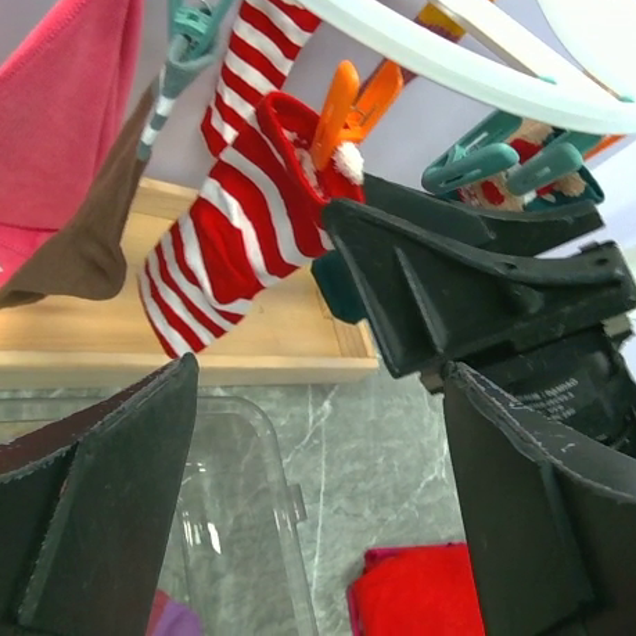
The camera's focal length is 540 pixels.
If this photo were printed on thin paper and viewed through the back against a light, would the orange clip at 351,110 appear to the left or right of the pink sock at 0,178? Answer: left
Which side of the orange clip at 351,110 would I tap, right or left as seen in the image, to move it closer to the teal clip at 480,154? Answer: left
To spot the brown sock at 81,262 near the beginning of an edge-to-edge sweep of the photo, should the sweep begin at the left or right edge? Answer: left
Is the pixel column number of the pink sock at 0,178 lower than that of the image's centre column? Answer: yes
If the photo were flipped upside down, which of the orange clip at 351,110 or the brown sock at 81,262 would end up nearer the bottom edge? Answer: the orange clip
If you crop this photo a little at a time from the bottom edge, which of the teal clip at 480,154 or the brown sock at 81,262 gets cut off first? Answer: the brown sock
